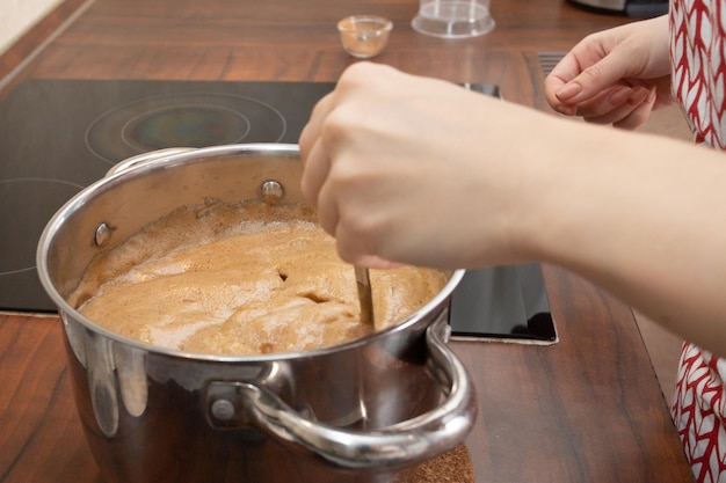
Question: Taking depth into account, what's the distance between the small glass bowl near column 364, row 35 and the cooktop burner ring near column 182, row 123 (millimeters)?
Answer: About 229 millimetres.

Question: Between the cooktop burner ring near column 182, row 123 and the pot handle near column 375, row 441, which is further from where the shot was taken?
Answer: The cooktop burner ring is the more distant one.

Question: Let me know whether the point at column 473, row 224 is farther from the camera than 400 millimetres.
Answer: Yes.

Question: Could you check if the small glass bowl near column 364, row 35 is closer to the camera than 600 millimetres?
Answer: No.

